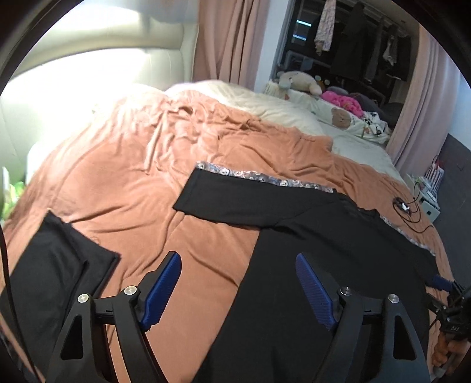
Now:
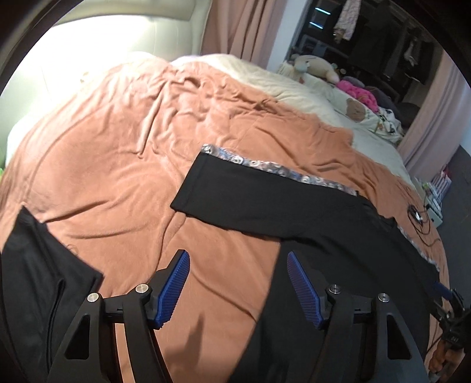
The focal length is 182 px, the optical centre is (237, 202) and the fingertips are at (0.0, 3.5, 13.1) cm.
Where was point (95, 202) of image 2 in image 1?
[113, 207]
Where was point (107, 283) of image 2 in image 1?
[123, 262]
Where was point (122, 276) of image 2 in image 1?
[136, 256]
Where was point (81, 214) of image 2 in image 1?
[102, 216]
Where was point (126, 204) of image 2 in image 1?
[138, 207]
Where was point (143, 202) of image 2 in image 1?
[151, 206]
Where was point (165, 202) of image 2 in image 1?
[168, 205]
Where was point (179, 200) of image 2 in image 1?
[179, 203]
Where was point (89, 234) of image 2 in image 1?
[109, 229]
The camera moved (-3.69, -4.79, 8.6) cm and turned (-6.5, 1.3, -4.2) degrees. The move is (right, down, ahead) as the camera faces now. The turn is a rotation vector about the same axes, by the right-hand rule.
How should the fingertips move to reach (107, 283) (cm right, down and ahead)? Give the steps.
In image 1: (123, 262)
Lens distortion: too large to triangulate
Depth by eye ≈ 17.5 cm
Right of the camera ≈ -17.0 cm
Down from the camera ≈ 10.6 cm
Offset = (right, down, depth) − fingertips = (-17.0, 10.6, 17.5) − (0.0, 3.5, 13.1) = (-17.0, 7.1, 4.4) cm
If I closed now, would that point be between the fingertips? no
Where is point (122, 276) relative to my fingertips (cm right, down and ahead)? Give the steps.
In image 1: (136, 256)
Lens distortion: too large to triangulate
Depth by eye ≈ 19.2 cm
Right of the camera ≈ -15.2 cm
Down from the camera ≈ 9.8 cm
Offset = (right, down, depth) − fingertips = (-15.2, 9.8, 19.2) − (0.0, 3.5, 13.1) = (-15.2, 6.3, 6.1) cm
If I closed now, would that point be between the fingertips? no
